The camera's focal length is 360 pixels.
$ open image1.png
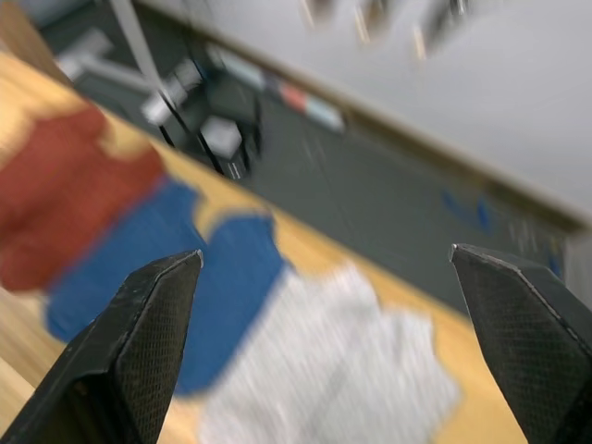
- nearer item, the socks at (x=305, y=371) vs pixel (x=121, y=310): pixel (x=121, y=310)
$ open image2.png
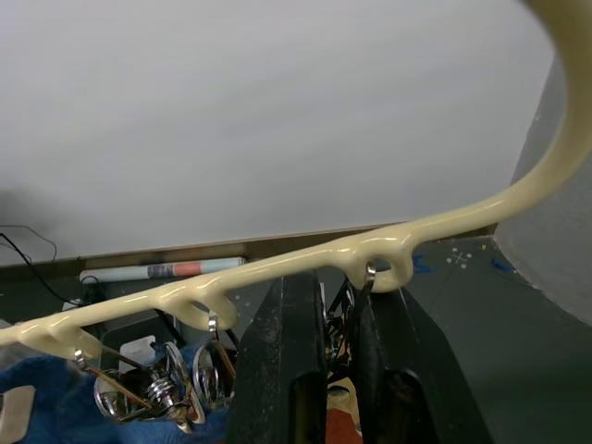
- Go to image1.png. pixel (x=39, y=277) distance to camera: 32.8 centimetres
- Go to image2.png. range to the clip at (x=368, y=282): 7.3 centimetres
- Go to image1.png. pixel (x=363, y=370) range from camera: 29.7 centimetres
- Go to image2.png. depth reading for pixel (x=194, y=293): 7.9 centimetres
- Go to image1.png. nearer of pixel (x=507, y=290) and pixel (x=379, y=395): pixel (x=507, y=290)
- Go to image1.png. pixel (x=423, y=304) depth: 32.7 centimetres
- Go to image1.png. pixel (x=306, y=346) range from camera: 30.4 centimetres
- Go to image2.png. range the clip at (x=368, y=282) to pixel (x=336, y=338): 1.6 centimetres
